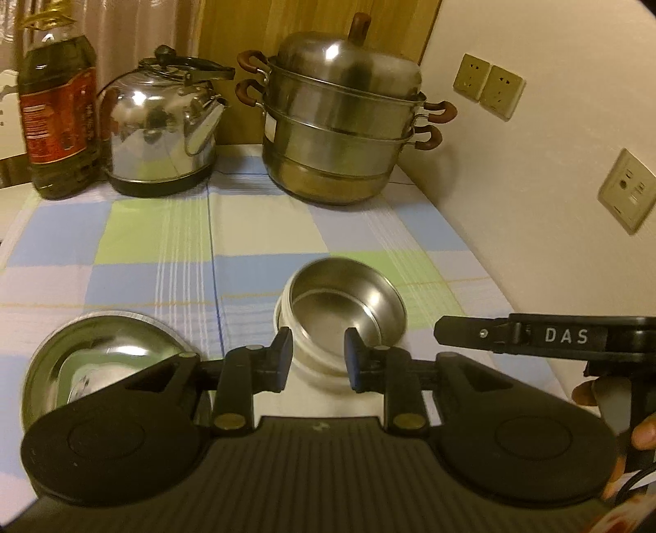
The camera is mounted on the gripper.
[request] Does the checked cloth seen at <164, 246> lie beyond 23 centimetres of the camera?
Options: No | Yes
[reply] Yes
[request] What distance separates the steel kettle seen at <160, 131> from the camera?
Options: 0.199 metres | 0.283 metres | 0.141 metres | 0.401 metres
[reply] 0.401 metres
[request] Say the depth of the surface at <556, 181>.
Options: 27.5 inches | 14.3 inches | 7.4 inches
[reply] 14.3 inches
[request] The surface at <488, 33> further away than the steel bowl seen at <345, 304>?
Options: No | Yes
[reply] Yes
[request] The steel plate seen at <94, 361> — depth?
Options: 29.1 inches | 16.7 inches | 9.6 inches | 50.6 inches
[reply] 9.6 inches
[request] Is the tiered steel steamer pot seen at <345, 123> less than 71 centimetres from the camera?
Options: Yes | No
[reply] Yes
